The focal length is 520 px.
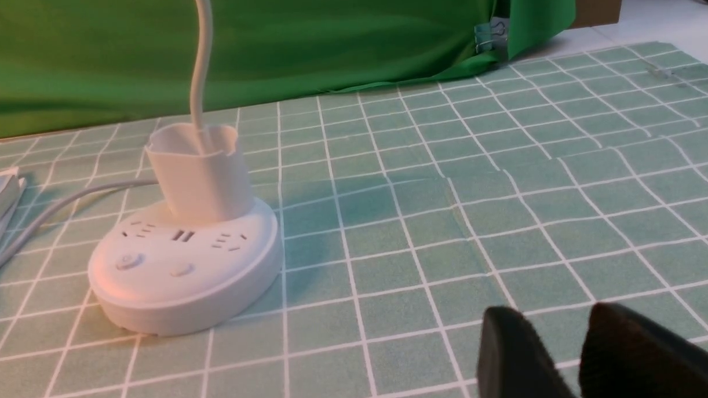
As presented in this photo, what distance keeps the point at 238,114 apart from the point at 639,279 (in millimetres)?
449

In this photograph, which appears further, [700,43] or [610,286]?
[700,43]

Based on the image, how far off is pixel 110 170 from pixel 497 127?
0.394 metres

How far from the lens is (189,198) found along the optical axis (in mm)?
385

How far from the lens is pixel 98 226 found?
0.454 metres

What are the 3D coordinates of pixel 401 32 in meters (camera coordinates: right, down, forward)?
(0.055, -0.195, 0.617)

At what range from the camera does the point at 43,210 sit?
484 mm

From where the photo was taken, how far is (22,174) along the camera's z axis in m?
0.547

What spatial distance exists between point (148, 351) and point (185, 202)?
0.110m

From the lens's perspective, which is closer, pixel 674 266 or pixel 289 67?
pixel 674 266

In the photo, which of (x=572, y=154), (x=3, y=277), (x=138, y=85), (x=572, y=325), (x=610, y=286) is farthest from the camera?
(x=138, y=85)

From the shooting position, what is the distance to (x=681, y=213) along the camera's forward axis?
391 mm

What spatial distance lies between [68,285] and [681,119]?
55.4 centimetres

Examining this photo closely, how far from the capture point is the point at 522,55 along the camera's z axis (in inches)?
26.55

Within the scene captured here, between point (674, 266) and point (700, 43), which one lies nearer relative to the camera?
point (674, 266)

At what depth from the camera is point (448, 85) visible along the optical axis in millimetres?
624

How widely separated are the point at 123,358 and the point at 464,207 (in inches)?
10.58

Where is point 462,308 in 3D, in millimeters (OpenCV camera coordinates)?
(69, 70, 337)

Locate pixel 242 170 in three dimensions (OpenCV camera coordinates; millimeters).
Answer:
(-82, -21, 383)

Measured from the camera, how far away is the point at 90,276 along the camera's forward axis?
358 mm

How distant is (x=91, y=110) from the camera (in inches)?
24.77

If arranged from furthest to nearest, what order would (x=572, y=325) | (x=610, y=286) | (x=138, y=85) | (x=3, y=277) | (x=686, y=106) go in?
(x=138, y=85)
(x=686, y=106)
(x=3, y=277)
(x=610, y=286)
(x=572, y=325)

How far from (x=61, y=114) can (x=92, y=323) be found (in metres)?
0.370
